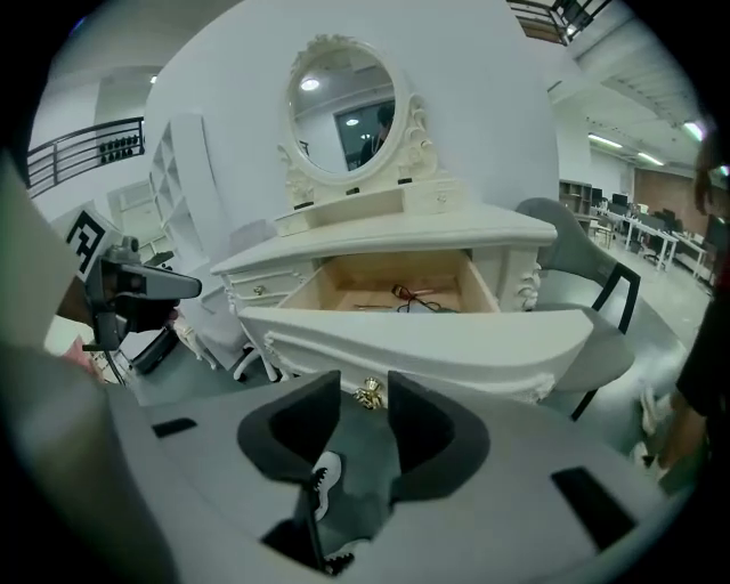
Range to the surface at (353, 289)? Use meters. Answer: 0.438 meters
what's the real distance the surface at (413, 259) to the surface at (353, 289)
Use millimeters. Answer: 166 millimeters
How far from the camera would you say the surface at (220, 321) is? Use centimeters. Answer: 83.9 centimeters
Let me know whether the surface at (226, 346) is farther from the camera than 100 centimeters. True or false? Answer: false
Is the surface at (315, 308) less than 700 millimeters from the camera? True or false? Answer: true
